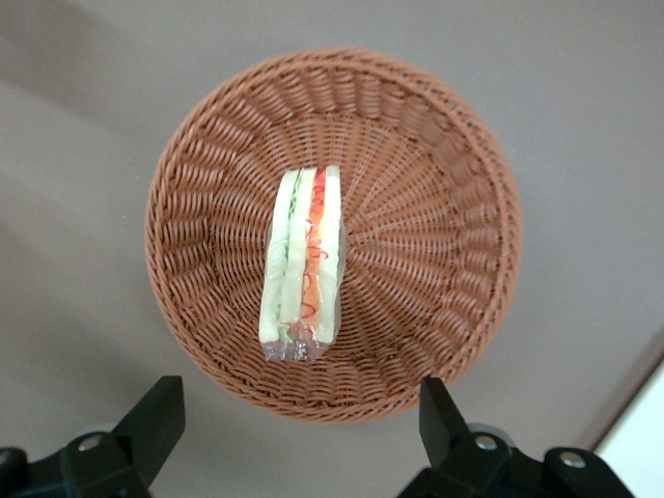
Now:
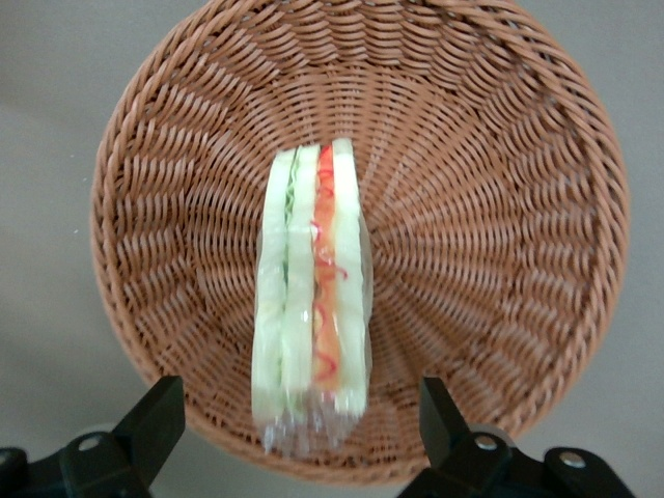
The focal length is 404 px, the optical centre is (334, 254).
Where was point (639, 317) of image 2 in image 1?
[541, 316]
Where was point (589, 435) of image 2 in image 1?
[503, 405]
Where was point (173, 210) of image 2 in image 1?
[204, 206]
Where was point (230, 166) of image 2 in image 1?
[250, 178]
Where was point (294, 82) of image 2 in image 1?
[302, 123]
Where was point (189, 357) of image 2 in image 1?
[204, 317]
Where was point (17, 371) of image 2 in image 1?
[60, 324]
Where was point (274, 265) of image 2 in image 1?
[279, 245]
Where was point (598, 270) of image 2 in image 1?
[500, 271]
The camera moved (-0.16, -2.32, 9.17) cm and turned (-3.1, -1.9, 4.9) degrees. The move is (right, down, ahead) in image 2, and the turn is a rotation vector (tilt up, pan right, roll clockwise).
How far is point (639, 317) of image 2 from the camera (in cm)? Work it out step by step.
Match in image 1: (541, 316)
Lens distortion: small
With the camera's turn undone = (541, 316) rotated by (3.1, 1.9, -4.9) degrees = (561, 276)
Shift in x = 561 - 639 = -78 px
Pixels from centre = 561 - 334 = 227 px
Depth = (focal length · move right - pixels from centre · move ahead) / shift = (404 · (-0.16) - 227 · 9.17) / (-78) = (-64.64 - 2081.59) / (-78) = -2146.23 / (-78) = 27.5 cm
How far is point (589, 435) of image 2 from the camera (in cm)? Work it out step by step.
Match in image 1: (503, 405)
Lens distortion: small
With the camera's turn undone = (503, 405) rotated by (3.1, 1.9, -4.9) degrees = (527, 367)
Shift in y = 367 - 435 = -68 px
Pixels from centre = 367 - 254 = 113 px
Depth = (focal length · move down - pixels from centre · move ahead) / shift = (404 · (-2.32) - 113 · 9.17) / (-68) = (-937.28 - 1036.21) / (-68) = -1973.49 / (-68) = 29.0 cm
